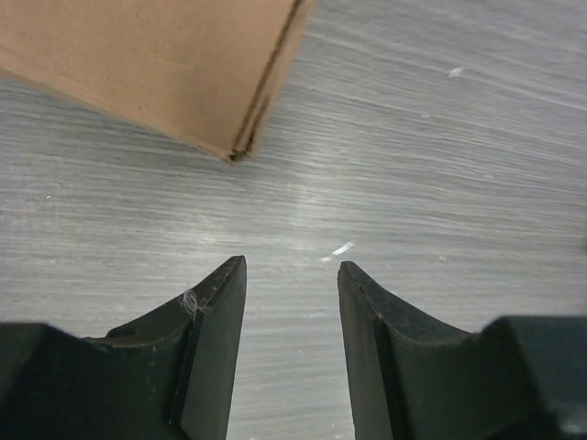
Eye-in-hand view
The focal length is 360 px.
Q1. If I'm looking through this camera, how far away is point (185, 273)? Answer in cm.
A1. Roughly 20.3 cm.

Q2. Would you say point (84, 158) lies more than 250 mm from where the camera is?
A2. No.

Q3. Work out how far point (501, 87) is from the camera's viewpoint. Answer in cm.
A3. Roughly 21.0 cm.

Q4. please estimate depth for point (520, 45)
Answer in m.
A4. Roughly 0.202 m.

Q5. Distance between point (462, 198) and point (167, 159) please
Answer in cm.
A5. Roughly 18.4 cm.

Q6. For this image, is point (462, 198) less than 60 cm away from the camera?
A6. Yes.

